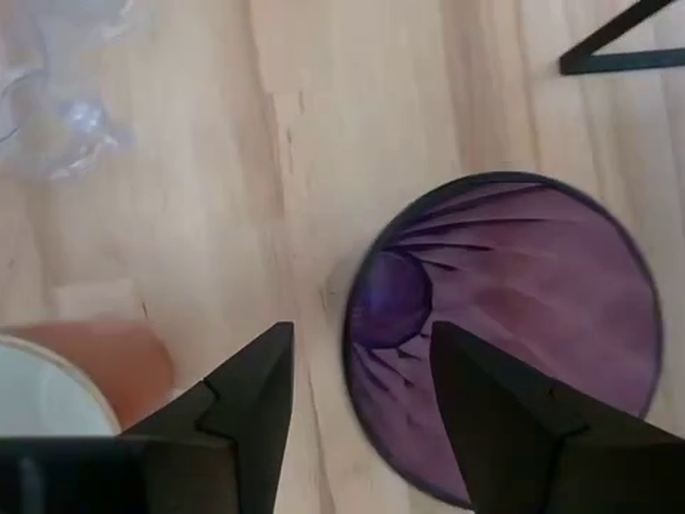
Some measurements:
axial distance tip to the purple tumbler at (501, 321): 15.1 cm
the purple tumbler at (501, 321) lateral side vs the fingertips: right
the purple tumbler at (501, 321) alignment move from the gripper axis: 9.3 cm right, 7.6 cm down
